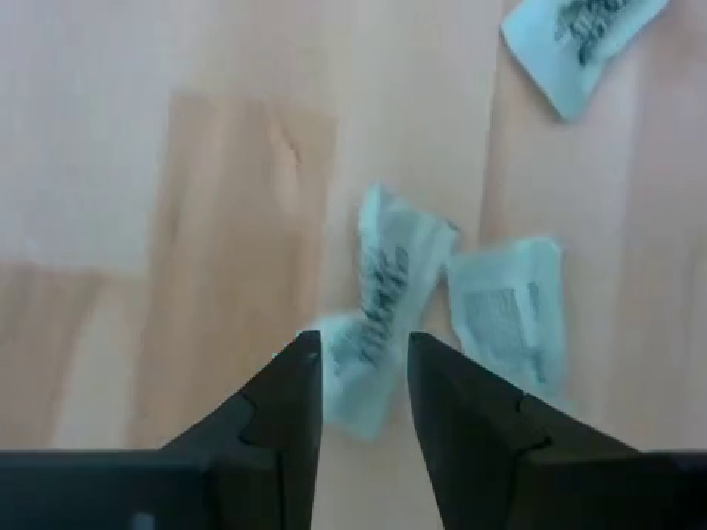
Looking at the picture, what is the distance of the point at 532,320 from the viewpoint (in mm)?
136

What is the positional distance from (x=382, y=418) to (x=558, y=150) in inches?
3.62

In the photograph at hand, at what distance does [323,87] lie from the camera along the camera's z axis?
0.412 ft

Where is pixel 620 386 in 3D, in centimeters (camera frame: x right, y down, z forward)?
(8.0, 3.7, 14.7)

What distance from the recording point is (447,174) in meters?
0.134

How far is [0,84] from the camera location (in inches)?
4.21

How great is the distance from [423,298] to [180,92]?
0.083 m

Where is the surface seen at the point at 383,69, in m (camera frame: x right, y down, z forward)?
(0.008, -0.053, 0.130)

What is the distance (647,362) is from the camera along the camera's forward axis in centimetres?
15.0

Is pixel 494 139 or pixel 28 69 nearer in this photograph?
pixel 28 69

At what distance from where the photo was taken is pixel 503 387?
0.079 metres

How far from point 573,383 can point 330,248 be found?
0.272 feet

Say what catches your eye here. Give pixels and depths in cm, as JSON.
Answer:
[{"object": "packet", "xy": [377, 301], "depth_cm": 12.6}]

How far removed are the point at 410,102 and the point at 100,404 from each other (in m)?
0.112

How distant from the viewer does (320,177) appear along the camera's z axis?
0.125m

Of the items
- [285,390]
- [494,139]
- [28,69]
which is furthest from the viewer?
[494,139]

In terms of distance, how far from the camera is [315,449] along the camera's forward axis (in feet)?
0.294

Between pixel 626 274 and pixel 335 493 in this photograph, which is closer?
pixel 335 493
